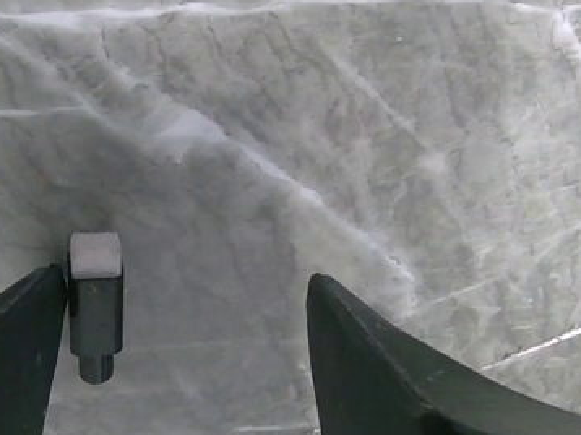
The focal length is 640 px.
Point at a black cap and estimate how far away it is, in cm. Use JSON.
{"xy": [94, 302], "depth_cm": 14.8}
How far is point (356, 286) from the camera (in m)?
0.178
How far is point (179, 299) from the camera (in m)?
0.167
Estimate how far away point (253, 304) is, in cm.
17.3
